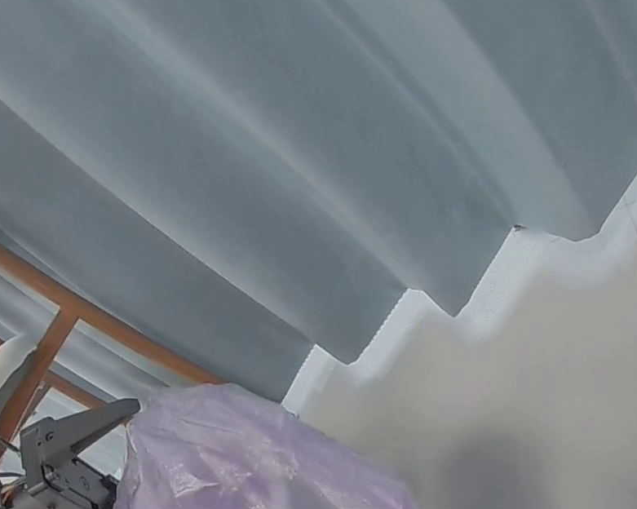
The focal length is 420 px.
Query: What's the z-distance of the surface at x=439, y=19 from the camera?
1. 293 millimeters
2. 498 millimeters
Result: 1
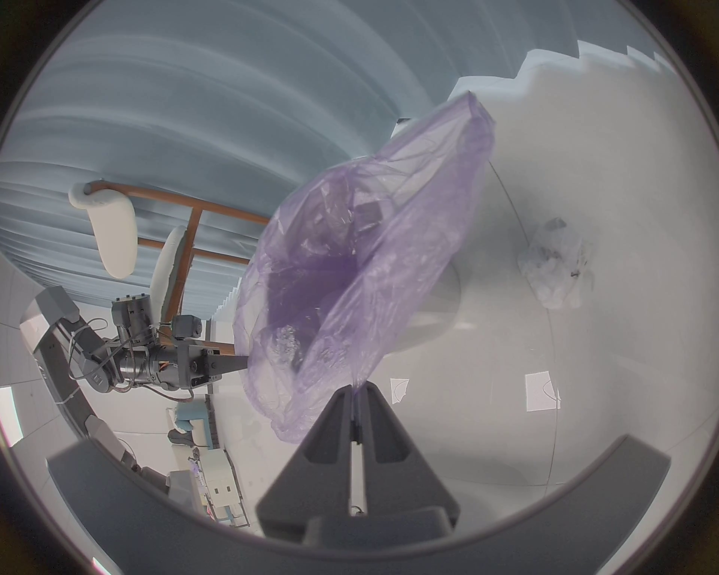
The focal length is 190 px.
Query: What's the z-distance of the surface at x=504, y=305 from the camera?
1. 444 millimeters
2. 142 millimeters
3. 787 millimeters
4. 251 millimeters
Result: 4
